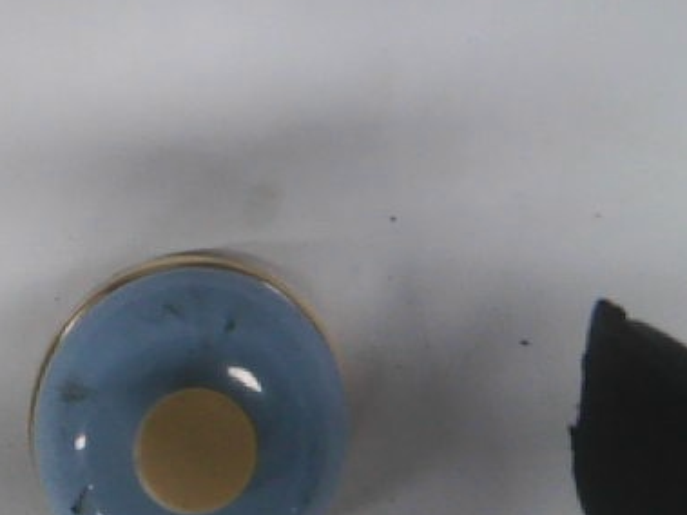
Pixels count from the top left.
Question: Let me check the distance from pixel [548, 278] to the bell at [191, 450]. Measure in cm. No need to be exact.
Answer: 10 cm

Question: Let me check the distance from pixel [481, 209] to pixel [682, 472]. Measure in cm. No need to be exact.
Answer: 12 cm

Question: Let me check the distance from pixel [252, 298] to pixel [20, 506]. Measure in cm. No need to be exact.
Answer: 7 cm

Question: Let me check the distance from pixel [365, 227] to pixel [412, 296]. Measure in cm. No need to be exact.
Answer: 2 cm

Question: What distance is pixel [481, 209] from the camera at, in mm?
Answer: 205 mm

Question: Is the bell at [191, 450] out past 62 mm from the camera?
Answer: yes

